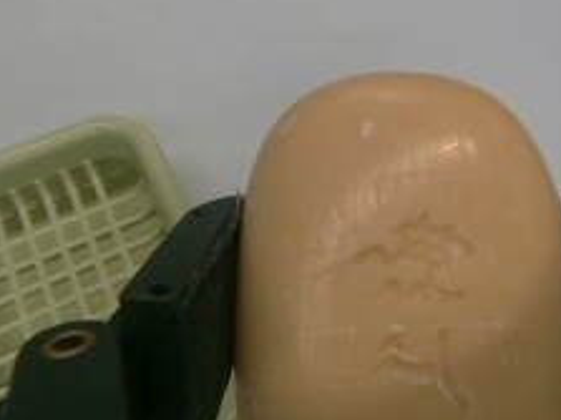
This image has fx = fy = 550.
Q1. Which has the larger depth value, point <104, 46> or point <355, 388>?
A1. point <104, 46>

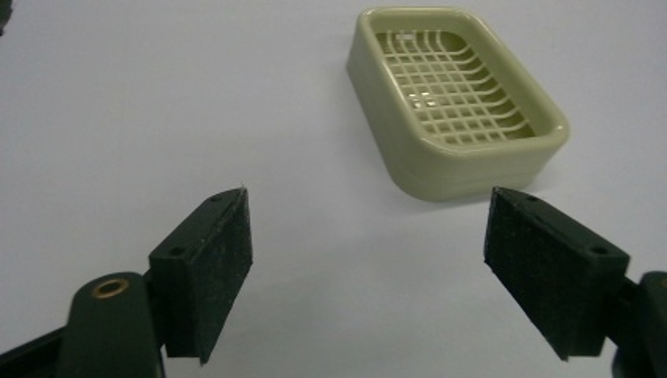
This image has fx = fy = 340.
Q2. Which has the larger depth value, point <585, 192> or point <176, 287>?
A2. point <585, 192>

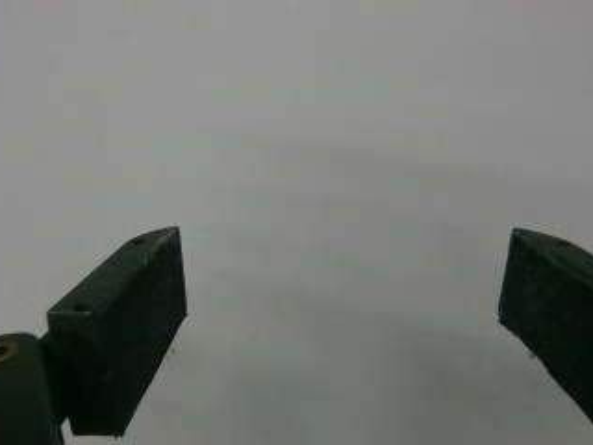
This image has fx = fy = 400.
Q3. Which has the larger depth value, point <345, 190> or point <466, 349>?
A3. point <345, 190>

